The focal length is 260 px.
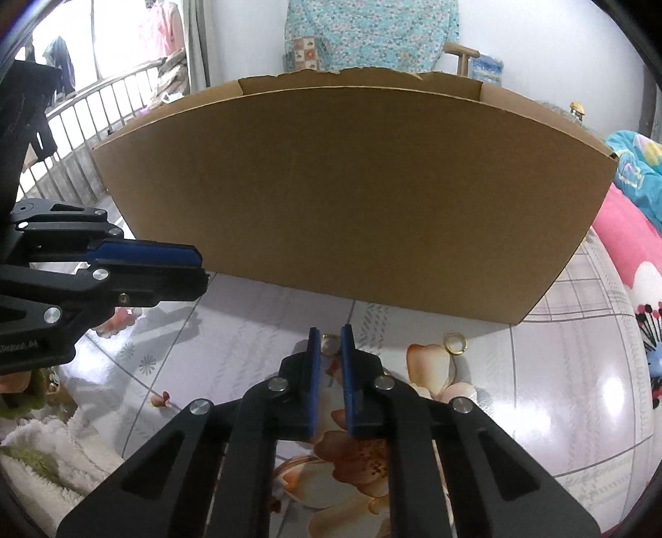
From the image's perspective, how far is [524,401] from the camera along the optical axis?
91 mm

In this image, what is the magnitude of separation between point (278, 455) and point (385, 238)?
108mm

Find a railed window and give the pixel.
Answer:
[103,83]

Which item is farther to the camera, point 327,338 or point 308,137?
point 327,338

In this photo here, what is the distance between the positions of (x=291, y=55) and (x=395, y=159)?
2235 mm

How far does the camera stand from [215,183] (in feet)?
0.338

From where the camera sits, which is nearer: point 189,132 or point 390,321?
point 189,132

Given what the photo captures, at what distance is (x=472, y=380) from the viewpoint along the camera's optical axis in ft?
0.350

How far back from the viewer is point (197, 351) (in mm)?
130

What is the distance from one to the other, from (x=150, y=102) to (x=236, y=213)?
221.3cm

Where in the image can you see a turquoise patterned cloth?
[368,32]

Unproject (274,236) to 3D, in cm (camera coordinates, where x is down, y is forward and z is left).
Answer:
(-1.8, 12.1, 2.6)

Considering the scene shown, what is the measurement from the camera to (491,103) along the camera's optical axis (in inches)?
6.31

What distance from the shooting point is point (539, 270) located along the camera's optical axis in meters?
0.087

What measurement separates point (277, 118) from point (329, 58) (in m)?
2.173

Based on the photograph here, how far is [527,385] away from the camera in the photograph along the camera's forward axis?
0.096 m

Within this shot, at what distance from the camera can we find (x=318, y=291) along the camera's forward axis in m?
0.150

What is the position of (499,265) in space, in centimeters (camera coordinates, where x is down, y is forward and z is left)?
(-0.4, 9.4, -7.5)

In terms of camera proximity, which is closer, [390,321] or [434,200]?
[434,200]
